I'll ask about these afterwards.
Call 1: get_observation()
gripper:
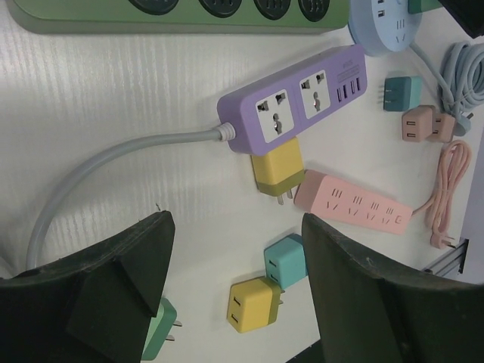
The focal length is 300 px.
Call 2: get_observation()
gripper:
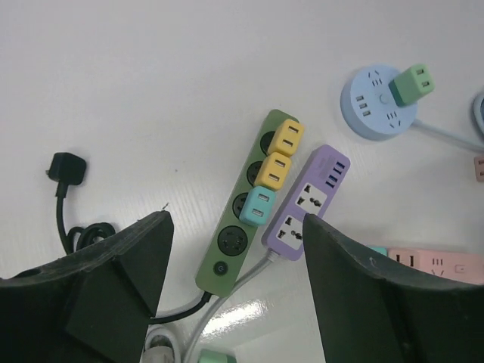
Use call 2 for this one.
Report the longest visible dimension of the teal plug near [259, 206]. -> 4.4 cm.
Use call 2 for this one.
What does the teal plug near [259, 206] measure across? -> 3.0 cm.
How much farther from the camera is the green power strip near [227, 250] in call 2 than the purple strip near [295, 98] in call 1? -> 11.3 cm.
